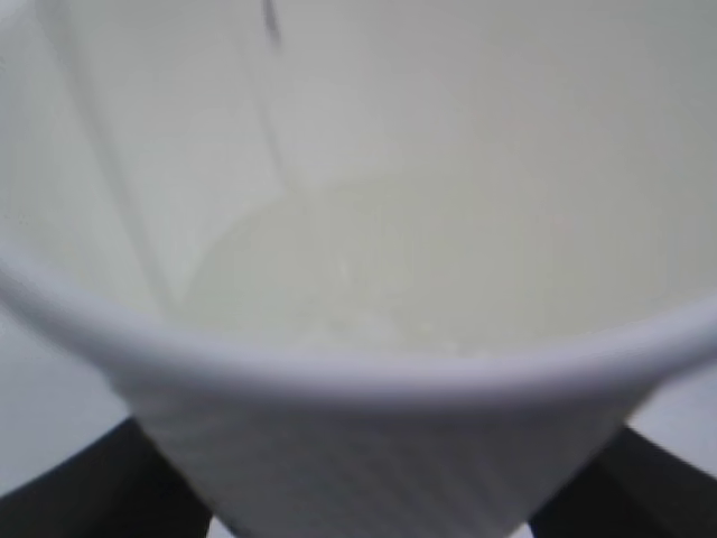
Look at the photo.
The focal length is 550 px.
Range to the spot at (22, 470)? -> Its depth is about 32.5 cm.
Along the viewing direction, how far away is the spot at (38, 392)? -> 36.6 cm.
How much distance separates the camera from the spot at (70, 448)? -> Looks like 33.4 cm.
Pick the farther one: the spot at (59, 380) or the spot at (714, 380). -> The spot at (59, 380) is deeper.
